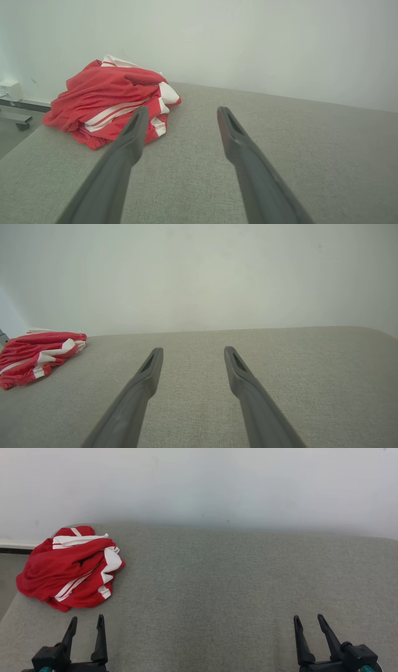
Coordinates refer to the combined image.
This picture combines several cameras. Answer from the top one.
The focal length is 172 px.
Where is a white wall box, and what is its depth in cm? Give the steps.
Location: (9, 90)
Opposite edges: (5, 80), (15, 101)
Span in pixels = sqrt((15 - 5)^2 + (101 - 80)^2) = 23 px
Real span: about 11.1 cm
Distance from the camera = focal length * real span / span in pixels = 172 * 11.1 / 23 = 83.0 cm
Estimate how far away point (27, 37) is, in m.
0.68
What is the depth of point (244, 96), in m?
0.45
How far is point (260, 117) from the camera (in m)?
0.37
